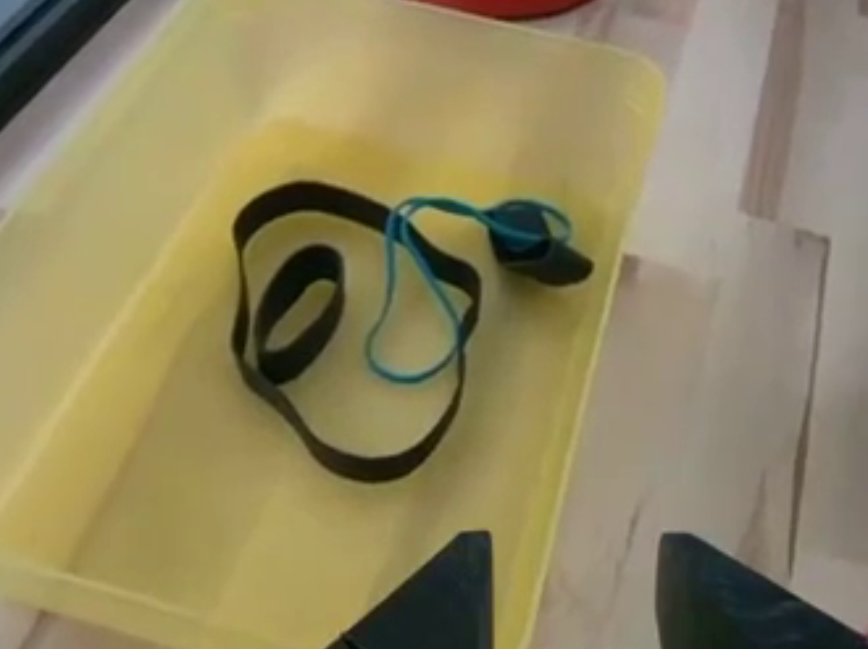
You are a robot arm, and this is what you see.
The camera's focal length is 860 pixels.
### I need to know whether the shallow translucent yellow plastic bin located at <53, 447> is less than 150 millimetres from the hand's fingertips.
No

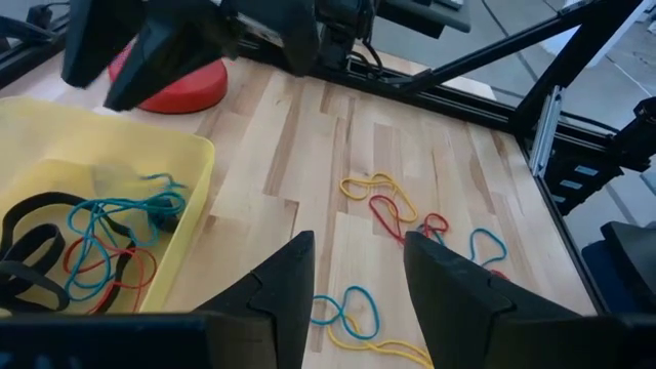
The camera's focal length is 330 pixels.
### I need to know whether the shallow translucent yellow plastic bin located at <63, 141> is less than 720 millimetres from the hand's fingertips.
Yes

